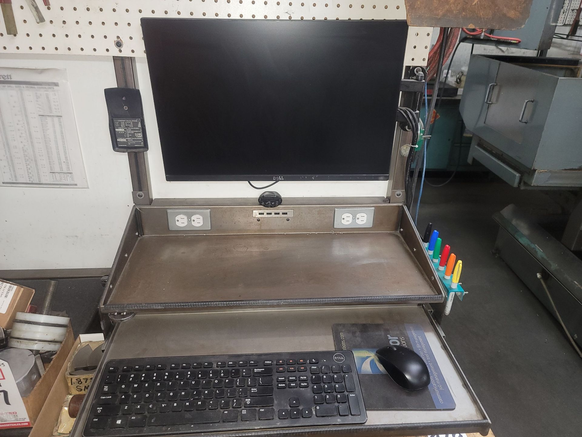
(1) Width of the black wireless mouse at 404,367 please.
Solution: 2.3 inches.
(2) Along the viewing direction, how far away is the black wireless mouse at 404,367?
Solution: 30.3 inches.
